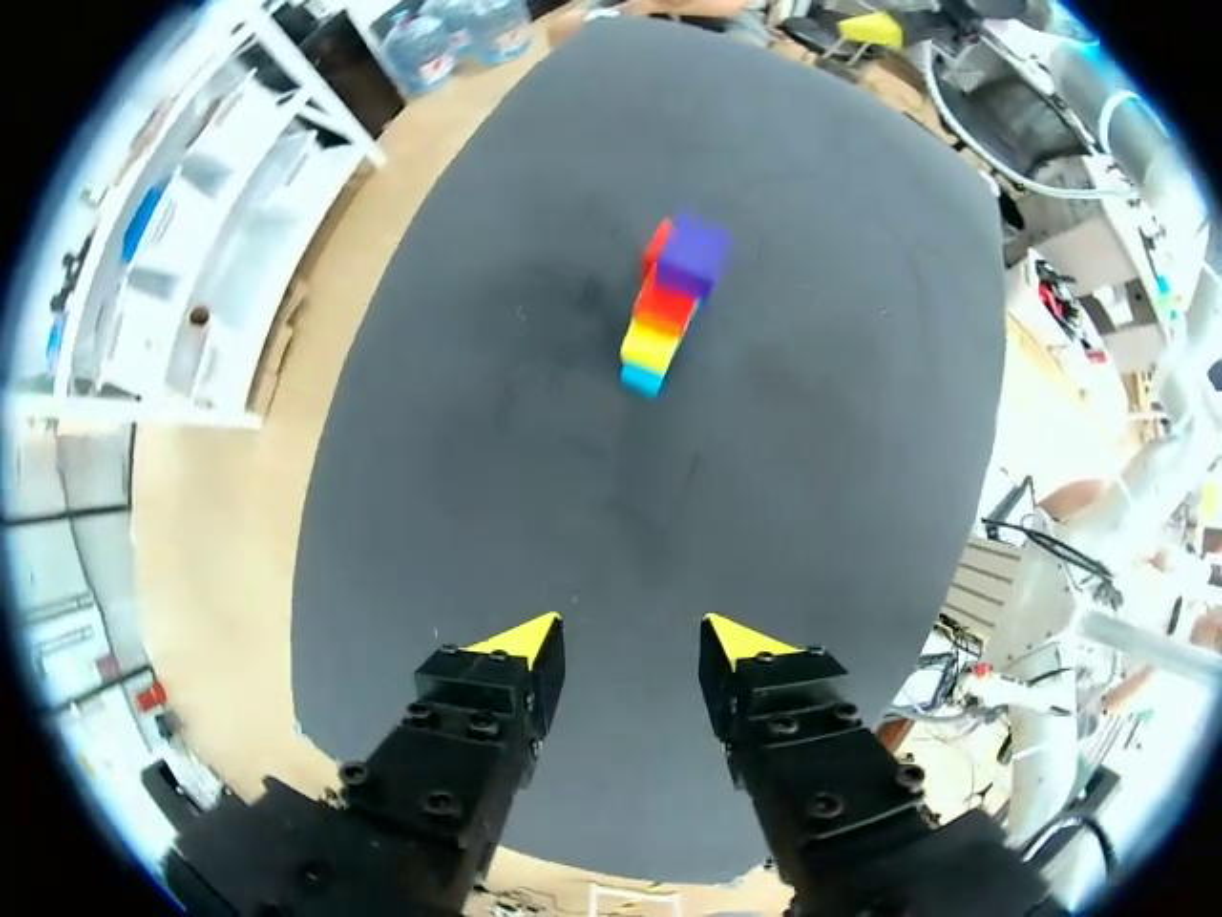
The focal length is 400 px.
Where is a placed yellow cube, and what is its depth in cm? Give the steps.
Location: (646, 348)
Edge pixels: (626, 339), (672, 356)
Size in the image = sqrt((672 - 626)^2 + (356 - 339)^2) = 49 px
Physical size: about 3.0 cm
Distance from the camera = focal length * physical size / size in the image = 400 * 3.0 / 49 = 24.5 cm
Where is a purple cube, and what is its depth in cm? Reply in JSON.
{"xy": [697, 247], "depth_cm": 18.6}
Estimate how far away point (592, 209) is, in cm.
31.7
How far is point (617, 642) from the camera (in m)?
0.324
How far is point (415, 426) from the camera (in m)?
0.320
